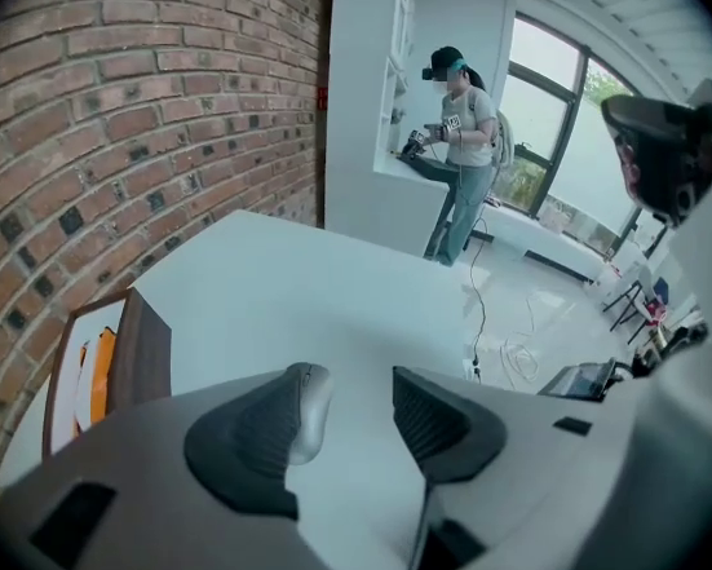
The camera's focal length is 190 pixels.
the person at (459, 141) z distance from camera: 34.9 in.
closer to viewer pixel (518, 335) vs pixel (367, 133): Pixel (367, 133).
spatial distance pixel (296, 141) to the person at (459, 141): 35.5 in.
